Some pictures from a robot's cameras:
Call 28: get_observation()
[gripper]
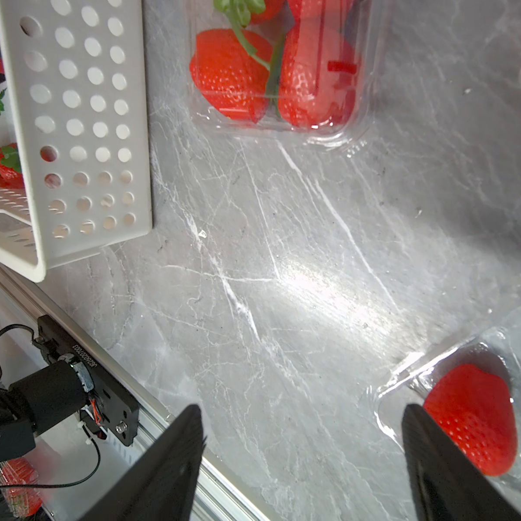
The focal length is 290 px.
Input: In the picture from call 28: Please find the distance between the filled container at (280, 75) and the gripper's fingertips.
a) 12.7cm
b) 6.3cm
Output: a
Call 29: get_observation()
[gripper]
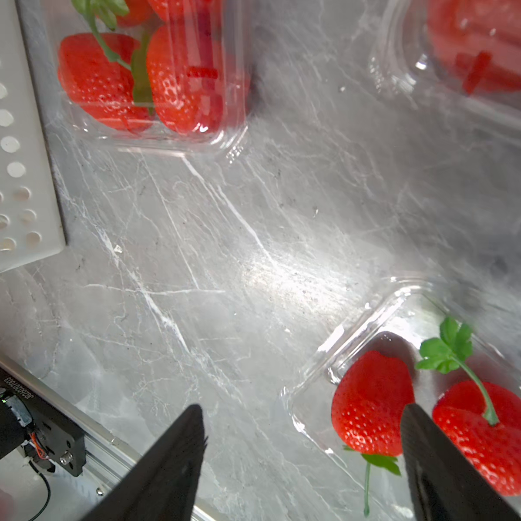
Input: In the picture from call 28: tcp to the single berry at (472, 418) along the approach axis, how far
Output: 2.2cm
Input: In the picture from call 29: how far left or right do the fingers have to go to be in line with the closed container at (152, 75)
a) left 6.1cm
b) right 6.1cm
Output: a
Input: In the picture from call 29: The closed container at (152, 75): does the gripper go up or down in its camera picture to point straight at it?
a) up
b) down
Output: a
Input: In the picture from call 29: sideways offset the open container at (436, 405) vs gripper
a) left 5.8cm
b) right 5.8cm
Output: b
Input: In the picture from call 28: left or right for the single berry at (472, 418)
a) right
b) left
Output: a
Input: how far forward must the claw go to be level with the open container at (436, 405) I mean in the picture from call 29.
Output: 2.6cm
